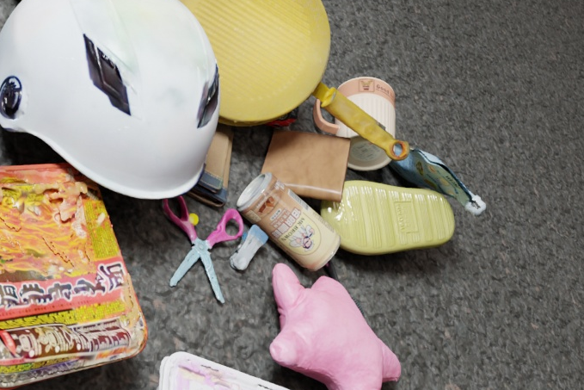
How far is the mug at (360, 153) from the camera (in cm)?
108.4
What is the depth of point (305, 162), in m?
0.960
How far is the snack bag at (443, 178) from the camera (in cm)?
105.3
